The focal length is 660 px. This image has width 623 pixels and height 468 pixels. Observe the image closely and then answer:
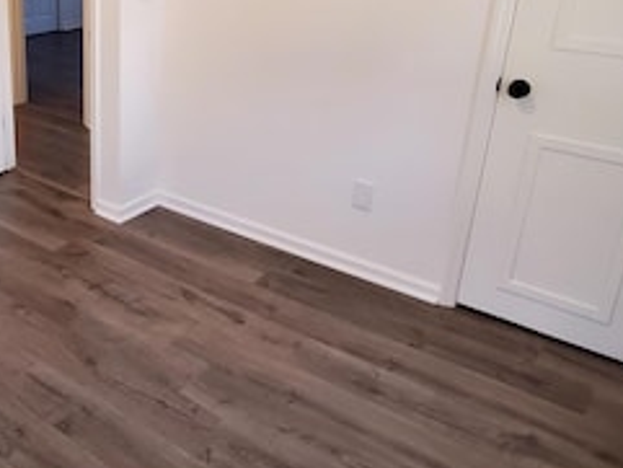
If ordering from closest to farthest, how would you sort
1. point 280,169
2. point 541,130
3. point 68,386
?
point 68,386, point 541,130, point 280,169

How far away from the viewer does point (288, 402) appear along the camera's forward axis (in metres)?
2.30

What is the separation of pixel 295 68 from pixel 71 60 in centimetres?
403

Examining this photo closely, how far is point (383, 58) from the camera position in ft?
8.85

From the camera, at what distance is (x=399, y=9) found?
2.60 m

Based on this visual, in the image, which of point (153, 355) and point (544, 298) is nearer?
point (153, 355)

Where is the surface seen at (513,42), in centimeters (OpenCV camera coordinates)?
(66, -67, 249)

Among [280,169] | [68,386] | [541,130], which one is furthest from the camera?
[280,169]

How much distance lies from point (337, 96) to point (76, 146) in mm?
2057

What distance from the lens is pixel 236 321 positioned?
2652 mm

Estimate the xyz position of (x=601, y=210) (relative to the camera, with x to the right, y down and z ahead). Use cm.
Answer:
(93, -11, 262)

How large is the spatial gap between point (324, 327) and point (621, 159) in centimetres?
114

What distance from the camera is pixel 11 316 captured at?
242 cm

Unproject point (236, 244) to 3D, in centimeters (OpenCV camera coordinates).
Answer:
(-38, 5, 323)

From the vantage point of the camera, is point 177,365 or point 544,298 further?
point 544,298

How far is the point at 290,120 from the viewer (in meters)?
2.99

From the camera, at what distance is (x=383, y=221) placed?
2.96 meters

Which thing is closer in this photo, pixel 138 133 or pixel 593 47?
pixel 593 47

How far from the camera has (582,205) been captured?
264 cm

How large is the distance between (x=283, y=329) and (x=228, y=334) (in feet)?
0.70

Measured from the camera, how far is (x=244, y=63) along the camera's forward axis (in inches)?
118

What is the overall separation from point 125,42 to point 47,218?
0.99m

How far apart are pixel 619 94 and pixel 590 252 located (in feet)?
1.86
